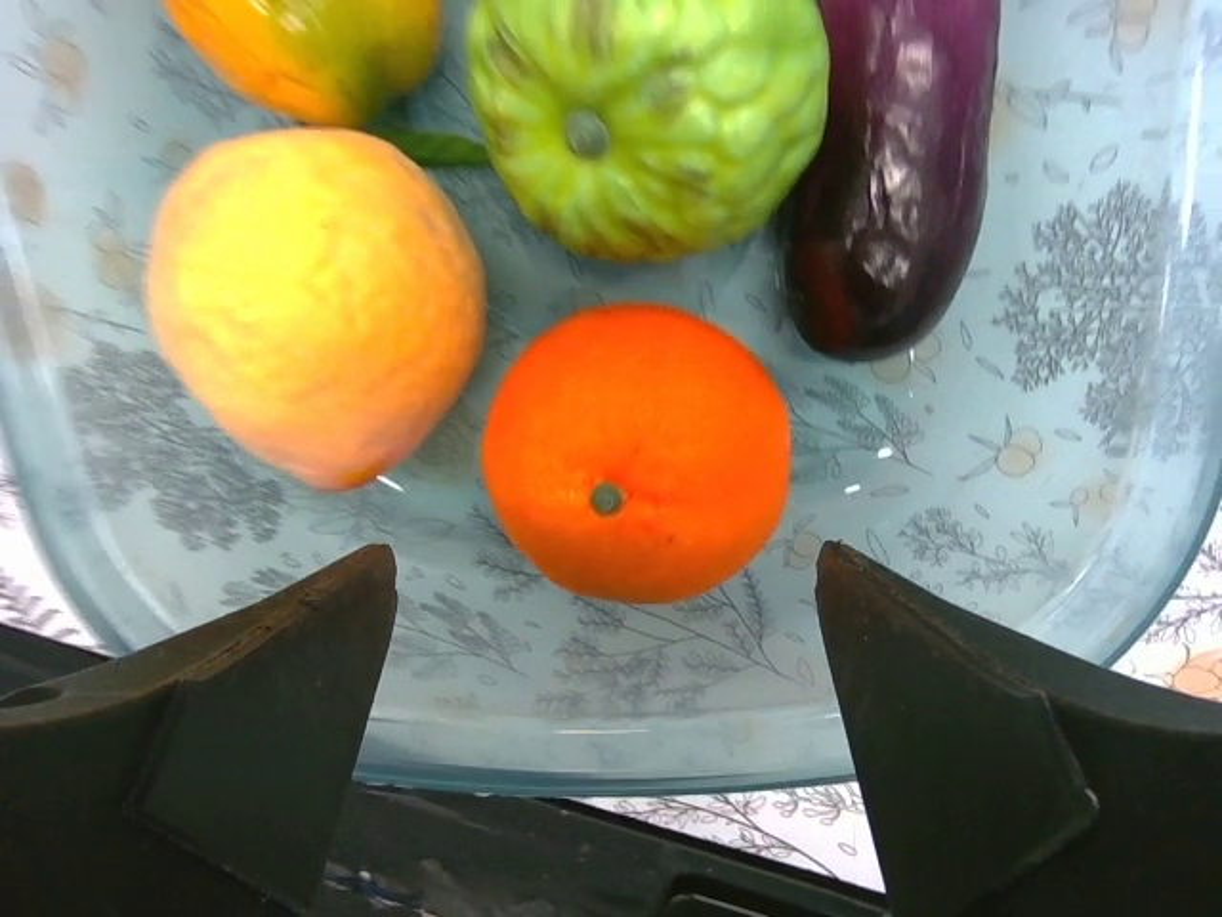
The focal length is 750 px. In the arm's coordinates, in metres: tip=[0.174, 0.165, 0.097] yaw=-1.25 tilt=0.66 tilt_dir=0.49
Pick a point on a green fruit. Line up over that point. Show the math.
Green fruit: pixel (652, 125)
Spot straight below the gripper: (613, 543)
Gap right in the image ≈ 0.008 m
Gap up in the image ≈ 0.082 m
Image right, in the arm's axes = (cos(yaw), sin(yaw)) = (cos(-1.25), sin(-1.25)) = (0.315, -0.949)
Image up, in the arm's axes = (-sin(yaw), cos(yaw)) = (0.949, 0.315)
Move = gap right × image right + gap up × image up = 0.008 × (0.315, -0.949) + 0.082 × (0.949, 0.315) = (0.080, 0.018) m
New position = tip + move = (0.174, 0.165) + (0.080, 0.018) = (0.254, 0.183) m
Length of the move = √(0.080² + 0.018²) = 0.082 m
Lined up to begin with (within 0.02 m)? 0.082 ≥ 0.02, so no
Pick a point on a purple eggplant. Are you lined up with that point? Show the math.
Purple eggplant: pixel (884, 211)
Spot straight below the gripper: (613, 543)
Gap right in the image ≈ 0.056 m
Gap up in the image ≈ 0.070 m
Image right, in the arm's axes = (cos(yaw), sin(yaw)) = (cos(-1.25), sin(-1.25)) = (0.315, -0.949)
Image up, in the arm's axes = (-sin(yaw), cos(yaw)) = (0.949, 0.315)
Move = gap right × image right + gap up × image up = 0.056 × (0.315, -0.949) + 0.070 × (0.949, 0.315) = (0.084, -0.031) m
New position = tip + move = (0.174, 0.165) + (0.084, -0.031) = (0.258, 0.134) m
Length of the move = √(0.084² + (-0.031)²) = 0.090 m
Lined up (within 0.02 m)? 0.090 ≥ 0.02, so no
